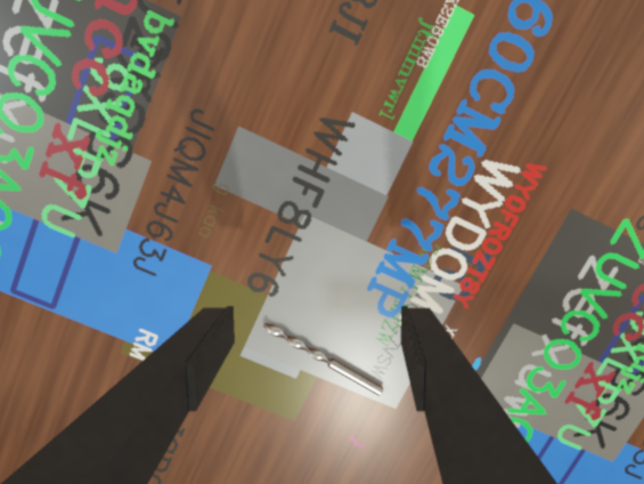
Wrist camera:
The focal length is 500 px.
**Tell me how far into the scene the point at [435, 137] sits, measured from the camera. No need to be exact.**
Estimated at 170 mm.

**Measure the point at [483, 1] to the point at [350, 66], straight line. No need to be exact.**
About 48 mm apart.

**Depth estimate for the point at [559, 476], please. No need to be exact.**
Its depth is about 205 mm.

